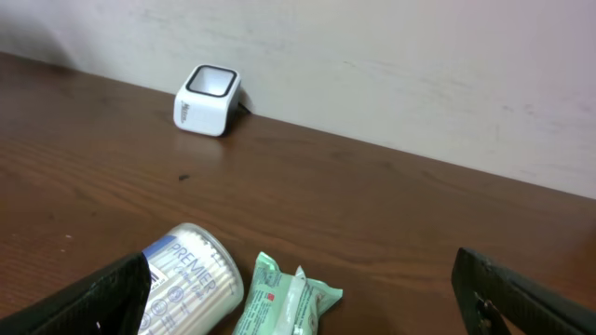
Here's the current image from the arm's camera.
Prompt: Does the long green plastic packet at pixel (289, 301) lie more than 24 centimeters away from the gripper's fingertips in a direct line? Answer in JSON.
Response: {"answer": false}

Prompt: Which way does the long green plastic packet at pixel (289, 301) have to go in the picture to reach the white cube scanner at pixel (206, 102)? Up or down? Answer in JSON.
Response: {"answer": "up"}

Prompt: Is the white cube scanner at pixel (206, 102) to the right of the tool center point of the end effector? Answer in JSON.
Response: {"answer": false}

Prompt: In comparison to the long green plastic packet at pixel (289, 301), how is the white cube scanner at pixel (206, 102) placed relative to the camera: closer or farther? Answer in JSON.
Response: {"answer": "farther"}

